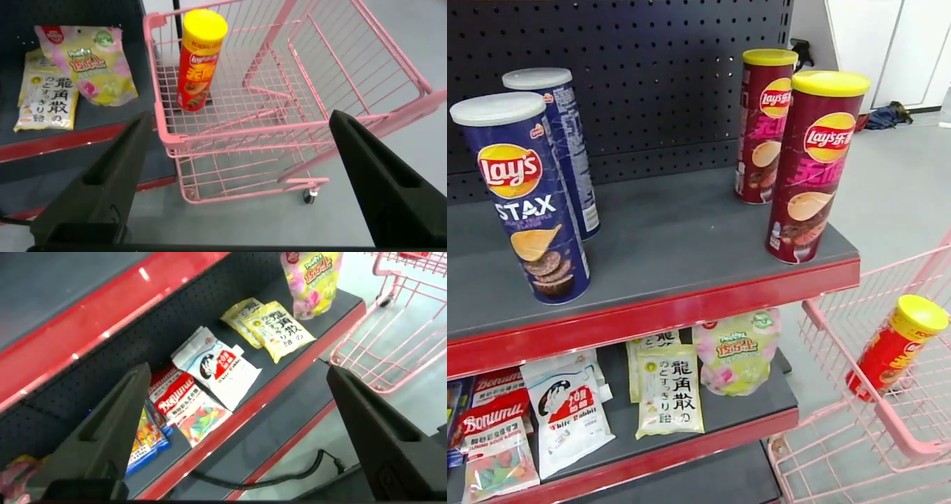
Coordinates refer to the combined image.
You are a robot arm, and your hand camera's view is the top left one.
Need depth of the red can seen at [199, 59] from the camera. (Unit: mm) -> Estimated at 373 millimeters.
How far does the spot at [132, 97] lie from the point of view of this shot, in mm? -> Close to 626 millimeters.
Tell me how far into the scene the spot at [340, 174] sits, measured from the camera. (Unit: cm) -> Roughly 110.8 centimeters from the viewpoint.
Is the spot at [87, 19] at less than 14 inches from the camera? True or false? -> false
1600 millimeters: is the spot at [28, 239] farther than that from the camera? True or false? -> false
